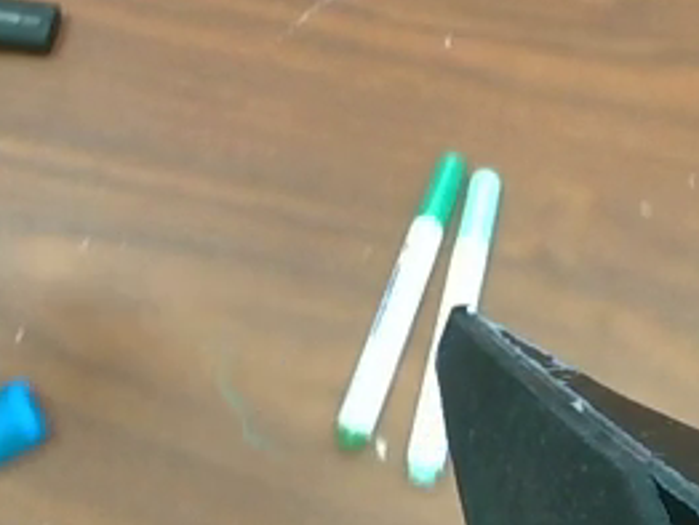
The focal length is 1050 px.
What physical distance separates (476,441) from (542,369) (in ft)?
0.052

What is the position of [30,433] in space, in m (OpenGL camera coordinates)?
(-0.122, -0.066, -0.392)

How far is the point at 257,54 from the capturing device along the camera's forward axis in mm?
457

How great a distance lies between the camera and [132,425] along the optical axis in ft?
1.329

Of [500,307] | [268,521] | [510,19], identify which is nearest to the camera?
[268,521]

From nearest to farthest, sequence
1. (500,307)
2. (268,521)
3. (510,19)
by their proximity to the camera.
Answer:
(268,521)
(500,307)
(510,19)

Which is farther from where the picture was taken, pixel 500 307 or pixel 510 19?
pixel 510 19

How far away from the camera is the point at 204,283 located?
0.423 m

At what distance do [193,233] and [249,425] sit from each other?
0.083 meters

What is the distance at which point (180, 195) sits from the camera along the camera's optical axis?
1.429ft

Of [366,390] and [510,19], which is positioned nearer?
[366,390]

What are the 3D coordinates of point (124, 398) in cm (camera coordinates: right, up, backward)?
(-8.9, -5.4, -40.8)

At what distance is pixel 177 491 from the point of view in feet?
1.302

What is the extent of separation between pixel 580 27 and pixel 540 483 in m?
0.373

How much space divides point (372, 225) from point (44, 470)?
16.2cm

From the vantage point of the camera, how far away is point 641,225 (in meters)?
0.428

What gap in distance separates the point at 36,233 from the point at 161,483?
0.119m

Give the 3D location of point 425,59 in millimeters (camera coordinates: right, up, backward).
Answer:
(31, 86, -453)

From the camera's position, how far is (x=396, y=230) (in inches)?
16.87

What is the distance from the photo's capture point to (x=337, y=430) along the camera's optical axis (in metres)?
0.401

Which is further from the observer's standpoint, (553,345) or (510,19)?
(510,19)

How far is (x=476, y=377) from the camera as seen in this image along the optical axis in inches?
5.28
